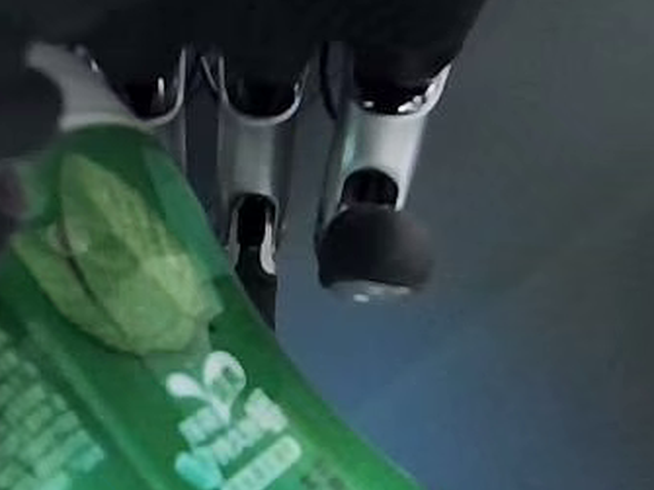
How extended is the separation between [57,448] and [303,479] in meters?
0.04

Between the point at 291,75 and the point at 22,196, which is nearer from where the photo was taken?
the point at 22,196

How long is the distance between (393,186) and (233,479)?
0.229 ft

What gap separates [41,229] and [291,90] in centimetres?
5.8

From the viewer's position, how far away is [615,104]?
326 mm

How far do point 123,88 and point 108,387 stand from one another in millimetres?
61

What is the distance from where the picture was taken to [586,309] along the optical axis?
0.968 feet

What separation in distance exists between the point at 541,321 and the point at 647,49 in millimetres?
130

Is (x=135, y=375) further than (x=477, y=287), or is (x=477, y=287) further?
(x=477, y=287)

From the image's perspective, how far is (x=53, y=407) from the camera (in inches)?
3.10

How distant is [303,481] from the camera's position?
8.0 centimetres

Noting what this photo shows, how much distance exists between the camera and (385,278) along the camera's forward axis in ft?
0.38

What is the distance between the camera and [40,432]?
3.11 inches

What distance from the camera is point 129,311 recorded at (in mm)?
82

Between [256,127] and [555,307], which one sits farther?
[555,307]

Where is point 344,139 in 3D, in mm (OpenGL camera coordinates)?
(3, 19, -125)

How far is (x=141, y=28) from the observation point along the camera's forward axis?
82mm

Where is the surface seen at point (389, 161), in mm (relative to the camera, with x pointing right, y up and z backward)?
(11, 15, -124)

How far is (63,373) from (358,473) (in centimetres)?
4.4

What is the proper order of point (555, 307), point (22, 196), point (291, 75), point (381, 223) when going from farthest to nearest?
point (555, 307) > point (381, 223) > point (291, 75) > point (22, 196)

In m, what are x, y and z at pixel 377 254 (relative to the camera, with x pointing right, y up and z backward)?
(0.009, -0.002, -0.116)

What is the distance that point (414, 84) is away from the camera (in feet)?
0.38

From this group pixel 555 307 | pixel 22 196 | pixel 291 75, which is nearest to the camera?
pixel 22 196
